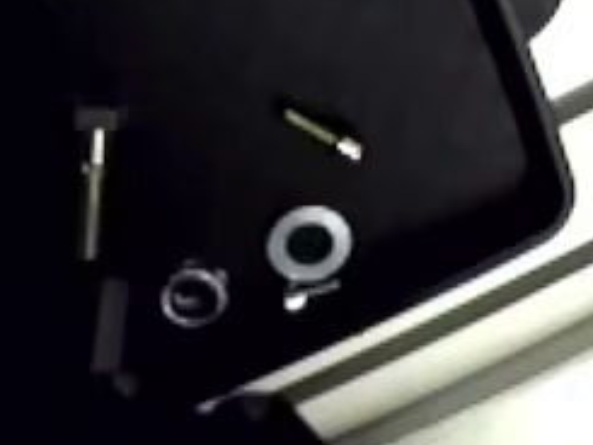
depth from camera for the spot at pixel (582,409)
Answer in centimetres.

30.1 cm

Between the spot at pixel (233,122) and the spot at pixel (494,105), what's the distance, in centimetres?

7.2 cm

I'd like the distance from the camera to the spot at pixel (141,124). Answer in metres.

0.237 m

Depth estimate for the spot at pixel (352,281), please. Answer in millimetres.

265 mm

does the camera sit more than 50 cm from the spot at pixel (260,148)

No

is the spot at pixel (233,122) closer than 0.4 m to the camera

Yes

